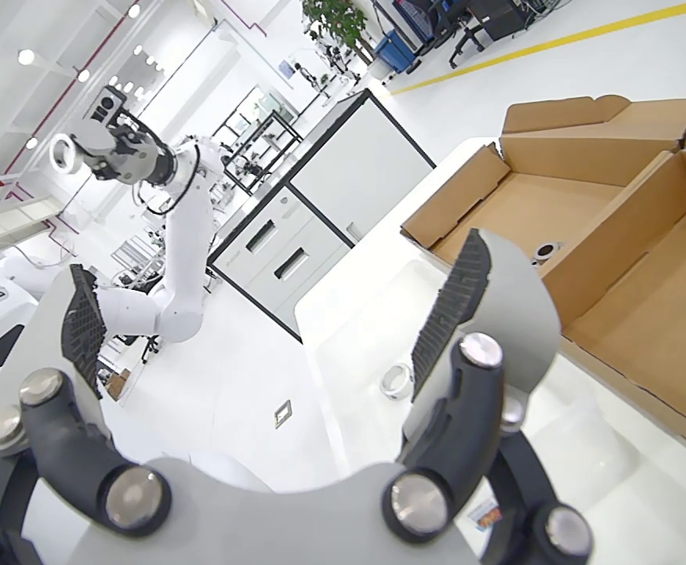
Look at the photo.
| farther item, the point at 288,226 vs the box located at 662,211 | the point at 288,226 |
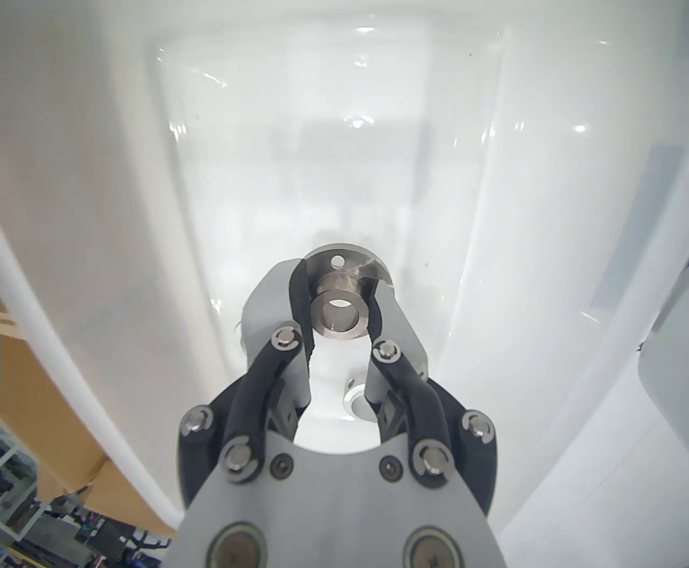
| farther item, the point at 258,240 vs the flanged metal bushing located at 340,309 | the point at 258,240 |
